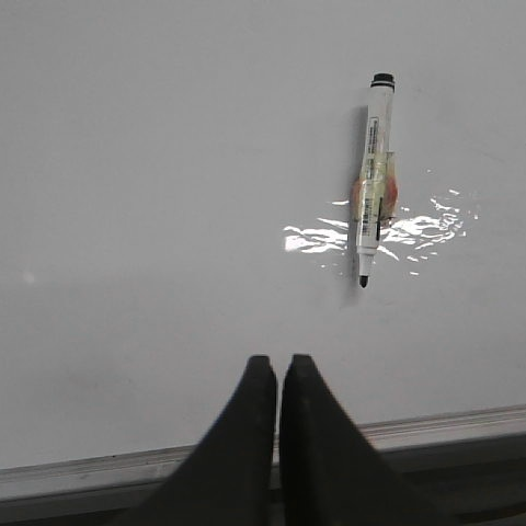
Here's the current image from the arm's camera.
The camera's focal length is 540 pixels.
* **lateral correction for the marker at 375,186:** right
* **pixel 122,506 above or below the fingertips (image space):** below
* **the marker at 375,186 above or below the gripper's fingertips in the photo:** above
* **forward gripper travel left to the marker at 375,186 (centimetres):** 23
